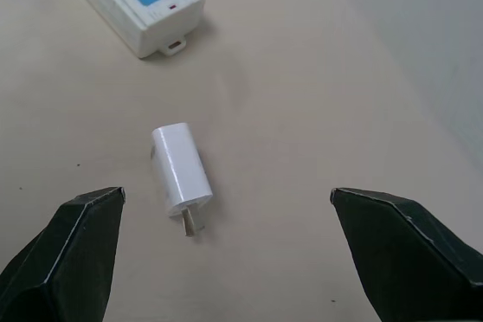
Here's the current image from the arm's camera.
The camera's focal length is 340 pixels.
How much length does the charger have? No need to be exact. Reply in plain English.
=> Physically, the charger is about 66 mm in length.
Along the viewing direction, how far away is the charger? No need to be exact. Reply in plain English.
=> The charger sits 195 mm from the camera.
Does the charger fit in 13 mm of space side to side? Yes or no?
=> No.
